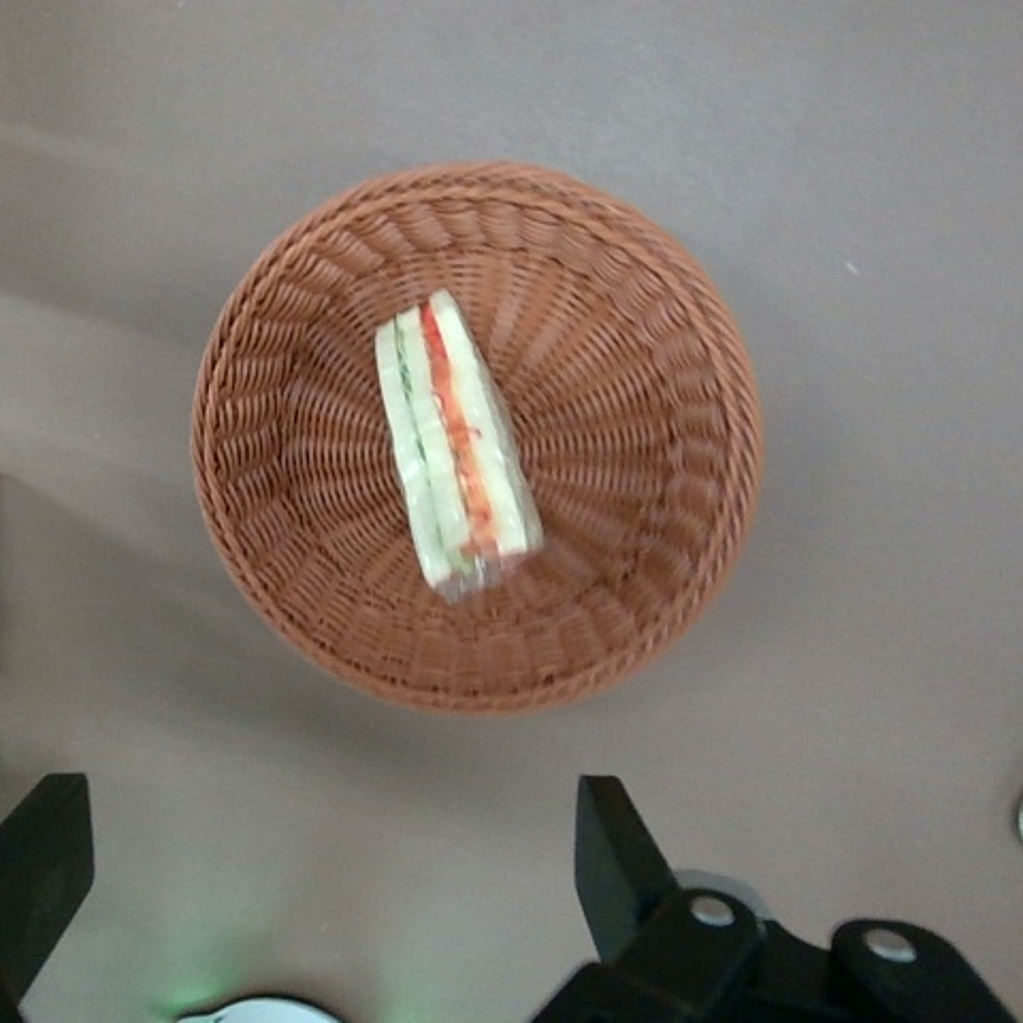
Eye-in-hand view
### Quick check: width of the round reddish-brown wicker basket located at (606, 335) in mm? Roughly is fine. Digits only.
289

